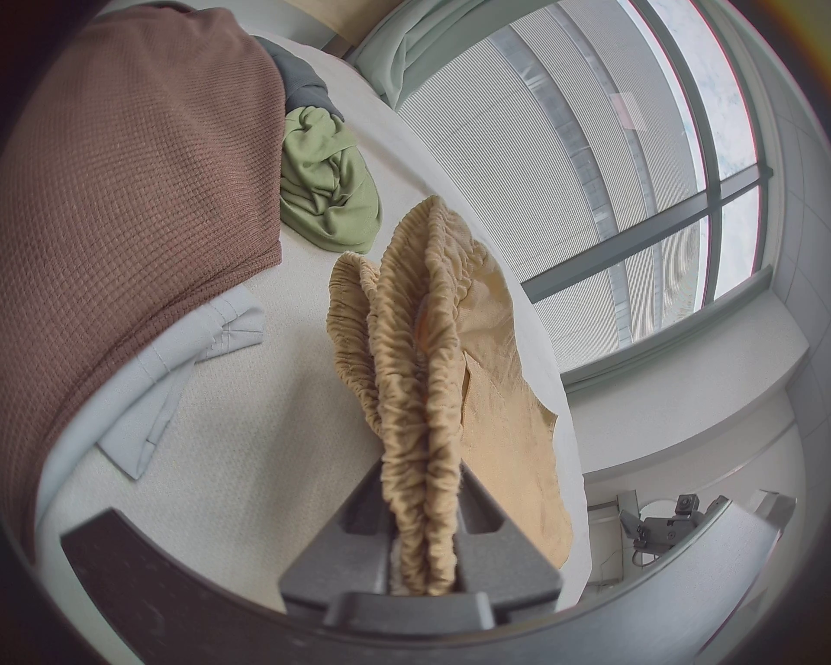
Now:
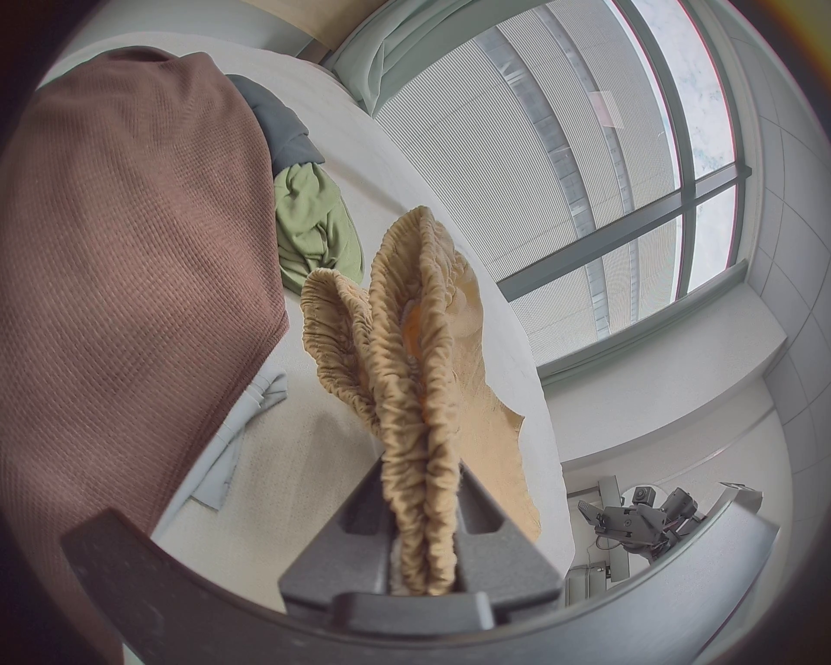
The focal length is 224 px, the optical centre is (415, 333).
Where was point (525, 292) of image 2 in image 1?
[548, 294]
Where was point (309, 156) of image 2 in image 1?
[327, 106]
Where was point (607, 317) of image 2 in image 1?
[630, 326]
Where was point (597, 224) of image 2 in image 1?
[620, 227]
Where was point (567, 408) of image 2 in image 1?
[589, 419]
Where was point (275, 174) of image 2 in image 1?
[288, 110]
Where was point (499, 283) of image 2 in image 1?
[522, 284]
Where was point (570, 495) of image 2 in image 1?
[591, 508]
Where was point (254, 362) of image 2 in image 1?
[221, 281]
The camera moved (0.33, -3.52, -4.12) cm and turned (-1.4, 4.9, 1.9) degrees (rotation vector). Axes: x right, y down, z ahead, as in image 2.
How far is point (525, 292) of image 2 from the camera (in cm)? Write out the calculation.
Same point in image 1: (548, 294)
Lens distortion: too large to triangulate
Estimated depth ≈ 136.9 cm
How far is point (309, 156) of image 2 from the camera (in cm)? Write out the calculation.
Same point in image 1: (327, 106)
Lens distortion: too large to triangulate
Estimated depth ≈ 16.6 cm
